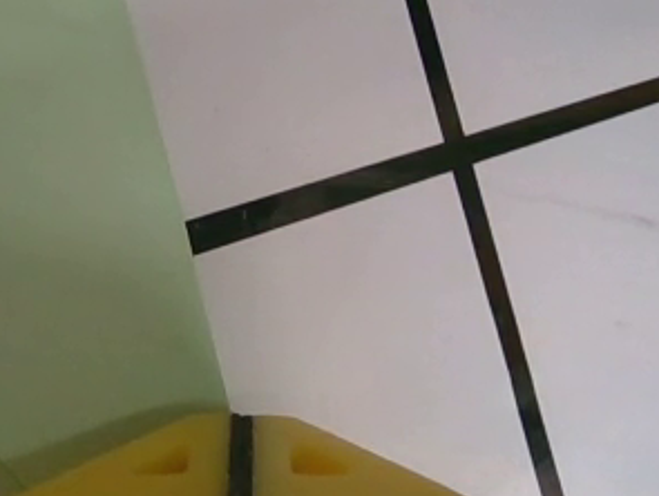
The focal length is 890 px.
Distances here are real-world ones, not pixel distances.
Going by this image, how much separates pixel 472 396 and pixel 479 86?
0.139 ft

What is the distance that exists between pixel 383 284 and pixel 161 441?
0.128 feet

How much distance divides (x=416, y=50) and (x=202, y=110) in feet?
0.113

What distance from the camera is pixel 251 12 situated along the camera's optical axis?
10.5 centimetres

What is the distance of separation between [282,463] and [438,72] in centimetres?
6.2

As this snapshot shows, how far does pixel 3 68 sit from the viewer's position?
8.7 cm

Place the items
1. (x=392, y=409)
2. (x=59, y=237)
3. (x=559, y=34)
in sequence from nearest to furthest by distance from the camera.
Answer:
(x=59, y=237), (x=392, y=409), (x=559, y=34)

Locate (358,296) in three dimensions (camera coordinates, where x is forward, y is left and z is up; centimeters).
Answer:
(11.2, -0.3, -0.6)

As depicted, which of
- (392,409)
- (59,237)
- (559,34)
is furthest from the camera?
(559,34)

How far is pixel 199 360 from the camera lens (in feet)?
0.325

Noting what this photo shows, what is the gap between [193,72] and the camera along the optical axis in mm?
100

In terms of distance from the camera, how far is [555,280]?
132 mm

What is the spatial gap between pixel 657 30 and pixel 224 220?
0.089 metres

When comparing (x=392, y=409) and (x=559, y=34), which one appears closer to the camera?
(x=392, y=409)

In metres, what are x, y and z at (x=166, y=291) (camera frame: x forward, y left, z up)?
(0.097, 0.018, -0.005)

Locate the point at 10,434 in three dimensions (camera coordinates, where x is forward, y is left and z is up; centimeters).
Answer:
(8.7, 3.2, -1.8)

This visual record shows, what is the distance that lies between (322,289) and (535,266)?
1.43 inches

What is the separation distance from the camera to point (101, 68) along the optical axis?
9.4 centimetres

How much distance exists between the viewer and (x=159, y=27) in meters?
0.098

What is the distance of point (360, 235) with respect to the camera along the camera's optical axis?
113 millimetres

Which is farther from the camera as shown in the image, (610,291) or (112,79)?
(610,291)

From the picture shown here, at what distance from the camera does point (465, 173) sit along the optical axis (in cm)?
12.3

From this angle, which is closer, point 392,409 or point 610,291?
point 392,409
